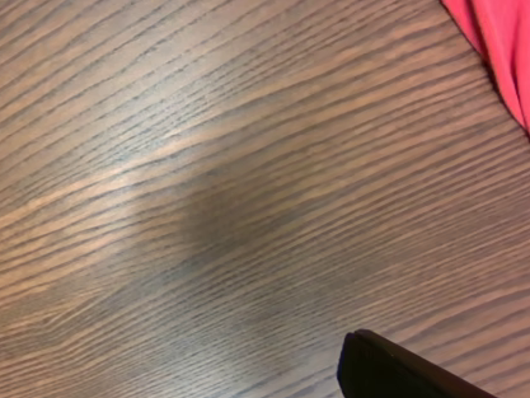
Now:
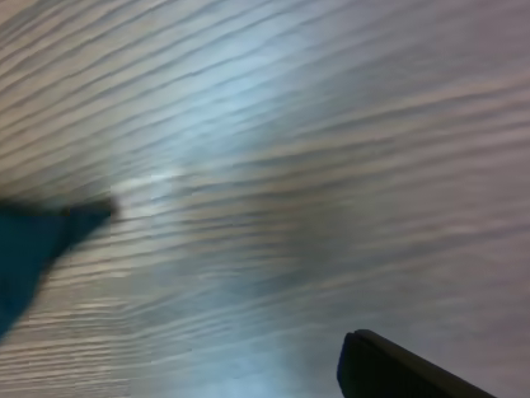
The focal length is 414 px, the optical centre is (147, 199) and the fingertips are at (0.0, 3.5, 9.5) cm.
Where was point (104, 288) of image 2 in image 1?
[30, 304]
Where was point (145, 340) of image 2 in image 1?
[75, 346]
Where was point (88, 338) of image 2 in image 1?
[22, 357]
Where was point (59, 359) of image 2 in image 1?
out of view
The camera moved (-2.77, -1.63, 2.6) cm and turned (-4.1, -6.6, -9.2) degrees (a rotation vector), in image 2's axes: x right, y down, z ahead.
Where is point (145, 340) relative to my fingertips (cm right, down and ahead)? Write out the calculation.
Same point in image 1: (75, 346)
Lens distortion: small
Corrected for the turn = (75, 346) rotated by (4.1, 6.6, 9.2) degrees = (105, 302)
Parallax in x = 105 − 145 = -40 px
Pixels from centre = 105 − 147 = -42 px
Depth = (focal length × move right − pixels from centre × move ahead) / parallax = (414 × (-2.77) − (-42) × 2.6) / (-40) = (-1146.78 − (-109.2)) / (-40) = -1037.58 / (-40) = 25.9 cm
Right of the camera = (x − centre x) × depth / focal length = (145 − 147) × 25.9 / 414 = -0.1 cm
Down from the camera = (y − centre y) × depth / focal length = (340 − 199) × 25.9 / 414 = 8.8 cm
From the fingertips = (right, down, depth) − fingertips = (-0.1, 8.8, 25.9) − (0.0, 3.5, 9.5) = (-0.1, 5.3, 16.4) cm
Would the fingertips close on that exact spot? no
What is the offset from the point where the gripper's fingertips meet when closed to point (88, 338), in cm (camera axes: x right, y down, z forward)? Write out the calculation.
Same point in image 1: (22, 357)
Lens distortion: small
Corrected for the turn = (22, 357) rotated by (4.1, 6.6, 9.2) degrees = (55, 303)
Parallax in y = 303 − 338 = -35 px
Pixels from centre = 303 − 199 = 104 px
Depth = (focal length × move down − pixels from centre × move ahead) / parallax = (414 × (-1.63) − 104 × 2.6) / (-35) = (-674.82 − 270.4) / (-35) = -945.22 / (-35) = 27.0 cm
Right of the camera = (x − centre x) × depth / focal length = (88 − 147) × 27.0 / 414 = -3.8 cm
Down from the camera = (y − centre y) × depth / focal length = (338 − 199) × 27.0 / 414 = 9.1 cm
From the fingertips = (right, down, depth) − fingertips = (-3.8, 9.1, 27.0) − (0.0, 3.5, 9.5) = (-3.8, 5.6, 17.5) cm
Would the fingertips close on that exact spot? no
